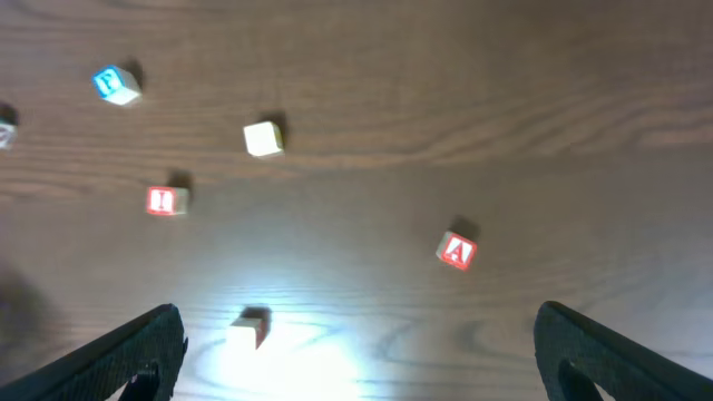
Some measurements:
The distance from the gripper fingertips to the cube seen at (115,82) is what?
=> ~441 millimeters
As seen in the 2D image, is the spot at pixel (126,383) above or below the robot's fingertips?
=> below
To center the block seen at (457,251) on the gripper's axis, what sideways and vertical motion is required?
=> 107 millimeters to the right, then 136 millimeters down
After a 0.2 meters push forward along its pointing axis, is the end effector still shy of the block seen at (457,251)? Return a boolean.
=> true
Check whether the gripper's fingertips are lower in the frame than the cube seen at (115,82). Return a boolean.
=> true
